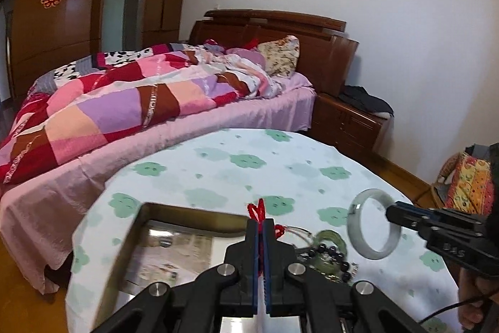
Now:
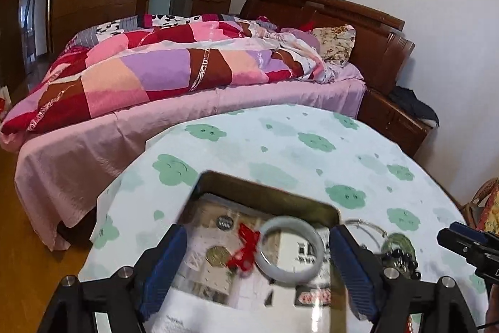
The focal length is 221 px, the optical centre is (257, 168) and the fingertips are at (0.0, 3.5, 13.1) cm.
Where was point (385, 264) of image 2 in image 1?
[305, 260]
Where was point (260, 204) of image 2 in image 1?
[191, 222]
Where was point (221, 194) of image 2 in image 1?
[160, 219]
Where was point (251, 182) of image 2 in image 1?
[179, 206]
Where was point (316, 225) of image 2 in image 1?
[241, 234]
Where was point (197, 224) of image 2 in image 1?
[145, 245]
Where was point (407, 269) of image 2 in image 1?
[332, 262]
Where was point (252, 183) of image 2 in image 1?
[181, 207]
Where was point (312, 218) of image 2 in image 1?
[235, 228]
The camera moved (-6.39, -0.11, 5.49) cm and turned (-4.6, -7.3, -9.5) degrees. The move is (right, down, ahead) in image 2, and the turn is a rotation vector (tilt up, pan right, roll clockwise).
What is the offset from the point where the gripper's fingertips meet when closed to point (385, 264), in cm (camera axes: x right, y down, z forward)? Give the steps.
Same point in image 1: (305, 260)
Lens distortion: too large to triangulate
Depth ~ 20.0 cm
Right of the camera ~ 14.5 cm
Down from the camera ~ 10.8 cm
From the fingertips = (right, down, depth) - fingertips = (14.5, 10.8, 20.0) - (0.0, 3.5, 13.1) = (14.5, 7.3, 6.9) cm
Between the fingers? no
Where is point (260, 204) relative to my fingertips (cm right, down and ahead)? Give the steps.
Same point in image 1: (191, 222)
Lens distortion: too large to triangulate
Depth ~ 23.8 cm
Right of the camera = (x - centre x) * depth / focal length = (260 - 257) * 23.8 / 221 = 0.3 cm
Down from the camera = (y - centre y) * depth / focal length = (204 - 168) * 23.8 / 221 = 3.9 cm
From the fingertips = (right, down, depth) - fingertips = (0.3, 3.9, 23.8) - (0.0, 3.5, 13.1) = (0.3, 0.4, 10.7) cm
Between the fingers? no
